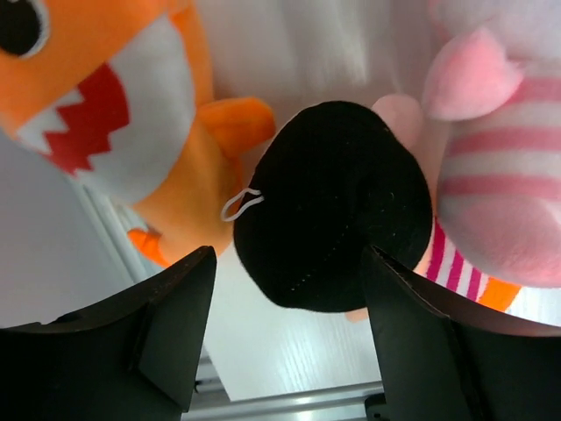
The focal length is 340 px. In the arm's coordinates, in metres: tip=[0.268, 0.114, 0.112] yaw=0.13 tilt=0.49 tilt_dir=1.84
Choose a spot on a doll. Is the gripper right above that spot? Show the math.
Doll: pixel (106, 81)
Where the gripper would land: (287, 252)
Offset right in the image ≈ -0.067 m
Offset up in the image ≈ 0.071 m
Image right, in the arm's axes = (cos(yaw), sin(yaw)) = (cos(0.13), sin(0.13)) = (0.992, 0.130)
Image up, in the arm's axes = (-sin(yaw), cos(yaw)) = (-0.130, 0.992)
Move = offset right * image right + offset up * image up = -0.067 * (0.992, 0.130) + 0.071 * (-0.130, 0.992) = (-0.076, 0.062) m
Target = tip + move = (0.268, 0.114) + (-0.076, 0.062) = (0.192, 0.176) m
Length of the move = sqrt((-0.076)^2 + 0.062^2) = 0.098 m
Lined up (within 0.02 m)? 0.098 >= 0.02, so no
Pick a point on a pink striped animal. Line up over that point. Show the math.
Pink striped animal: pixel (493, 81)
Where the gripper would land: (287, 252)
Offset right in the image ≈ 0.076 m
Offset up in the image ≈ 0.070 m
Image right, in the arm's axes = (cos(yaw), sin(yaw)) = (cos(0.13), sin(0.13)) = (0.992, 0.130)
Image up, in the arm's axes = (-sin(yaw), cos(yaw)) = (-0.130, 0.992)
Move = offset right * image right + offset up * image up = 0.076 * (0.992, 0.130) + 0.070 * (-0.130, 0.992) = (0.066, 0.079) m
Target = tip + move = (0.268, 0.114) + (0.066, 0.079) = (0.334, 0.193) m
Length of the move = sqrt(0.066^2 + 0.079^2) = 0.103 m
Lined up already (within 0.02 m)? 0.103 >= 0.02, so no
